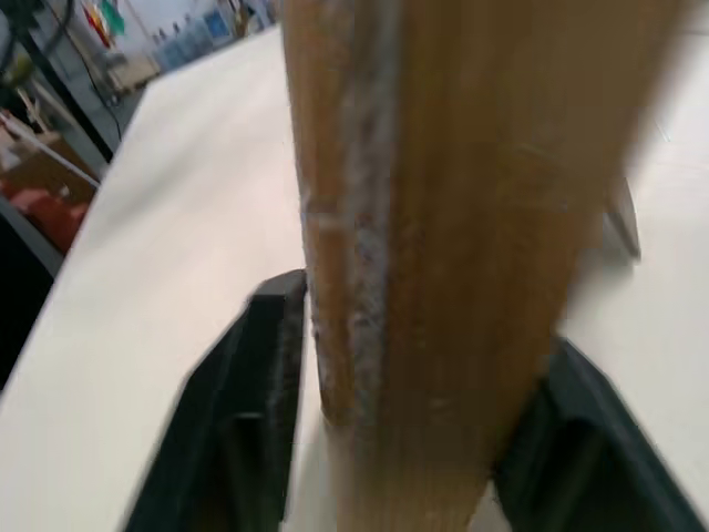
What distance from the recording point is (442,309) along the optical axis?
0.182 ft

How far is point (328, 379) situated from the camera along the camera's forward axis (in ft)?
0.217

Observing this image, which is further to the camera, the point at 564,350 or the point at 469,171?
the point at 564,350

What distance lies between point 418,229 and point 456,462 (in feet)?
0.127

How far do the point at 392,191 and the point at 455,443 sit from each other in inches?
1.54

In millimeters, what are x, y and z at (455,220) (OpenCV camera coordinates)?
(13, -5, 51)

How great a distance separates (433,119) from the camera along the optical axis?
0.046 meters

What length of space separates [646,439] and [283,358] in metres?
0.054

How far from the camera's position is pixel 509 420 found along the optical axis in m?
0.063

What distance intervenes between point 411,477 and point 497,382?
23 mm

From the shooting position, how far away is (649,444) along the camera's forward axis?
0.198ft

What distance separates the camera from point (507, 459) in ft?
0.222

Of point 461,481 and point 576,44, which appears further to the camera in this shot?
point 461,481

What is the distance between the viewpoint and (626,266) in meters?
0.139

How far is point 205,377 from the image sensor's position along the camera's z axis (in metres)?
0.066

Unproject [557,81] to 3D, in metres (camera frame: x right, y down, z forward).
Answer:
(0.021, -0.018, 0.043)

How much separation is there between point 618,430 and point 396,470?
0.033 meters

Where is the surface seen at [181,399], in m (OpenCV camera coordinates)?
(-0.025, 0.020, 0.065)

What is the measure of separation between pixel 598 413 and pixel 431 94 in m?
0.049

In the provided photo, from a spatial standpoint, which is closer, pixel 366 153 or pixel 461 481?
pixel 366 153

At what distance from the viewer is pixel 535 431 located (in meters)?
0.062
